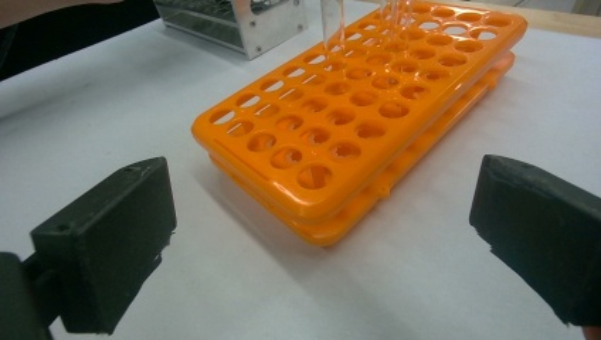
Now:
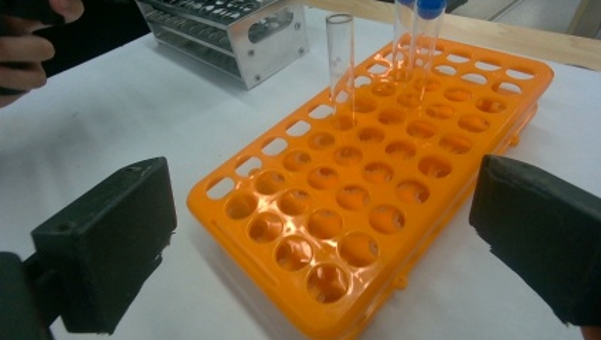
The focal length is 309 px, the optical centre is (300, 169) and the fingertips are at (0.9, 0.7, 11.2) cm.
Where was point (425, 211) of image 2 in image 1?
[405, 122]
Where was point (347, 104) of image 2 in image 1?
[339, 52]
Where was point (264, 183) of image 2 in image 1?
[261, 112]
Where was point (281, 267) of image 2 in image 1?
[274, 167]
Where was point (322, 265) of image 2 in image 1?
[311, 165]
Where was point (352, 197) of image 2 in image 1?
[340, 117]
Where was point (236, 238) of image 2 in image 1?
[234, 150]
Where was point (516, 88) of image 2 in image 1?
[493, 35]
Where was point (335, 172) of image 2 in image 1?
[325, 100]
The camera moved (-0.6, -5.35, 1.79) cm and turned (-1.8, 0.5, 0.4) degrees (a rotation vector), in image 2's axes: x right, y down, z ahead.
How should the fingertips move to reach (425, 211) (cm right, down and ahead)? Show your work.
Same point in image 1: (405, 122)
Lens distortion: small
With the camera's turn undone = (405, 122) rotated by (1.8, -0.5, -0.4) degrees = (402, 111)
Disparity in y = 111 − 211 = -100 px
Pixels from centre = 111 − 169 = -58 px
Depth = (focal length × move down − pixels from centre × move ahead) / disparity = (309 × (-5.35) − (-58) × 1.79) / (-100) = (-1653.15 − (-103.82)) / (-100) = -1549.33 / (-100) = 15.5 cm
Right of the camera = (x − centre x) × depth / focal length = (425 − 300) × 15.5 / 309 = 6.3 cm
Down from the camera = (y − centre y) × depth / focal length = (211 − 169) × 15.5 / 309 = 2.1 cm
Offset = (right, down, depth) − fingertips = (6.3, 2.1, 15.5) − (0.9, 0.7, 11.2) = (5.4, 1.4, 4.3) cm
Would closing now pinch that exact spot? no
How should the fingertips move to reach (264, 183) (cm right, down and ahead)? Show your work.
Same point in image 1: (261, 112)
Lens distortion: small
With the camera's turn undone = (261, 112) rotated by (1.8, -0.5, -0.4) degrees = (258, 102)
Disparity in y = 102 − 183 = -81 px
Pixels from centre = 102 − 169 = -67 px
Depth = (focal length × move down − pixels from centre × move ahead) / disparity = (309 × (-5.35) − (-67) × 1.79) / (-81) = (-1653.15 − (-119.93)) / (-81) = -1533.22 / (-81) = 18.9 cm
Right of the camera = (x − centre x) × depth / focal length = (264 − 300) × 18.9 / 309 = -2.2 cm
Down from the camera = (y − centre y) × depth / focal length = (183 − 169) × 18.9 / 309 = 0.9 cm
Offset = (right, down, depth) − fingertips = (-2.2, 0.9, 18.9) − (0.9, 0.7, 11.2) = (-3.1, 0.2, 7.7) cm
Would closing now pinch that exact spot? no
